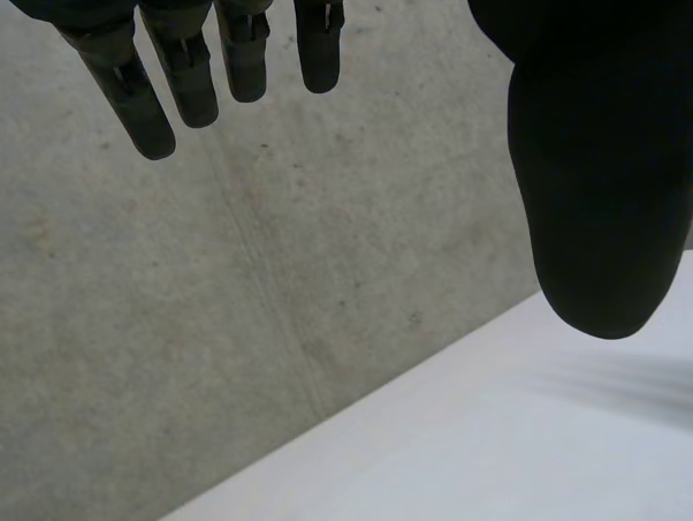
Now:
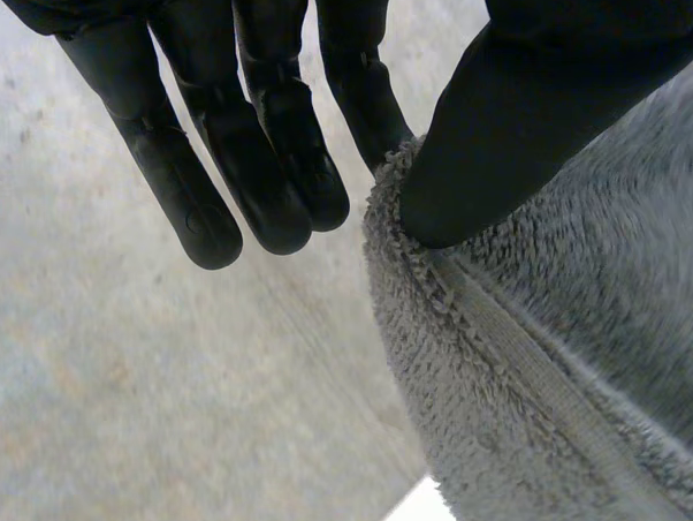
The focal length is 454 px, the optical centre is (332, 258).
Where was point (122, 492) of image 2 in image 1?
[15, 355]
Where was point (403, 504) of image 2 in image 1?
[305, 435]
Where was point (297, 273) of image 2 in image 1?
[256, 183]
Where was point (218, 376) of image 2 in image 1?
[146, 263]
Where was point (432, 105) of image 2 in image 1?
hidden
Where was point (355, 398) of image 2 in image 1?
[284, 322]
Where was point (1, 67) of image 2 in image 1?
out of view
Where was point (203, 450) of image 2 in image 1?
[112, 333]
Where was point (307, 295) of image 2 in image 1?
[261, 207]
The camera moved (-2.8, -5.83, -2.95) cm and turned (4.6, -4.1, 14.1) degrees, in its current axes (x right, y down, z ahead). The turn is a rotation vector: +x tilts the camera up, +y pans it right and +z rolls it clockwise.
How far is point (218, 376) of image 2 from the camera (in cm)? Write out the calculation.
Match in image 1: (146, 263)
Lens distortion: small
With the camera's turn undone = (146, 263) rotated by (-4.6, 4.1, -14.1) degrees = (192, 339)
Disparity in y = 339 - 376 = -37 px
Pixels from centre = 339 - 258 = 81 px
Depth = (focal length * move down - pixels from centre * move ahead) / disparity = (454 * (-5.83) - 81 * (-2.95)) / (-37) = (-2646.82 - (-238.95)) / (-37) = -2407.87 / (-37) = 65.1 cm
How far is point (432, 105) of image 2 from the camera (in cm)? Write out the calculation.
Match in image 1: hidden, so can't triangulate
Depth by eye ~ 88.3 cm
